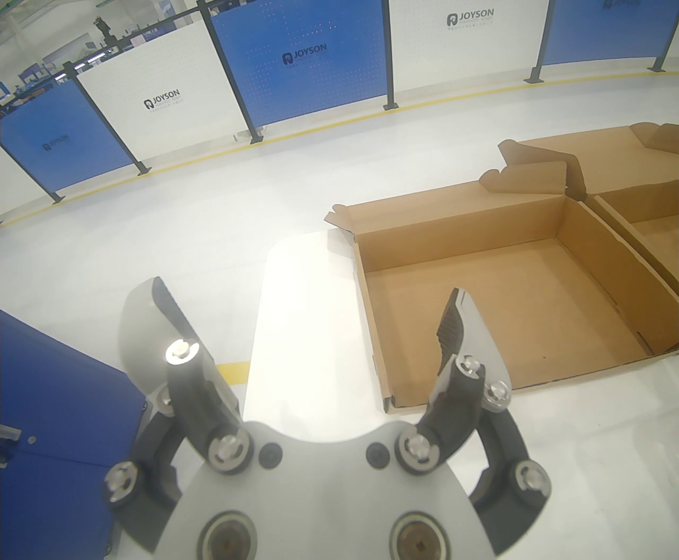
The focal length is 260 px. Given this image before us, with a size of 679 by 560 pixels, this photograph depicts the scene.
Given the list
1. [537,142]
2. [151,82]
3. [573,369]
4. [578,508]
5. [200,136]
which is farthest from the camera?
[200,136]

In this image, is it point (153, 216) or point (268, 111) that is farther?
point (268, 111)

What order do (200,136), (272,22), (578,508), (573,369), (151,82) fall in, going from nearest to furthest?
(578,508) < (573,369) < (272,22) < (151,82) < (200,136)

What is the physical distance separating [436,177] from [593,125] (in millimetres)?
1356

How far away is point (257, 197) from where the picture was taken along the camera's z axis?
2.07 m

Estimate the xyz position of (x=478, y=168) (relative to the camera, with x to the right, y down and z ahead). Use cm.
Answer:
(102.3, -76.0, 168.9)

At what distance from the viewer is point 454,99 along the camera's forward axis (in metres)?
2.48

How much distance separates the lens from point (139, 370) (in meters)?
0.08

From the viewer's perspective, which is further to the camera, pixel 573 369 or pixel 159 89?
pixel 159 89

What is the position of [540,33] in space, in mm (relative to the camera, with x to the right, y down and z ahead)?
(1927, -2241, 2012)

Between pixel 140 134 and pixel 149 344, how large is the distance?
3.81m

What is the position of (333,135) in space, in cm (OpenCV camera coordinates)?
(5.7, -144.5, 251.0)

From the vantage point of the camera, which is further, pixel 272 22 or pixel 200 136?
pixel 200 136

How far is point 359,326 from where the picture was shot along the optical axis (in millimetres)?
357

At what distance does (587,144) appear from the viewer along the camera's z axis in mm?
448

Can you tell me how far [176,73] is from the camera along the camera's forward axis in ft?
7.61

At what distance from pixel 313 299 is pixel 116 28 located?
3591mm

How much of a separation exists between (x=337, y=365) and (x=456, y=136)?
7.716ft

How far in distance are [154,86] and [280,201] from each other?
6.490 ft

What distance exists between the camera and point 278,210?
188.7cm

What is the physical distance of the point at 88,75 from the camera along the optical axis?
225.4cm

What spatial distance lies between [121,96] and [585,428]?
3852 mm

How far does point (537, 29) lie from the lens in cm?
198.9
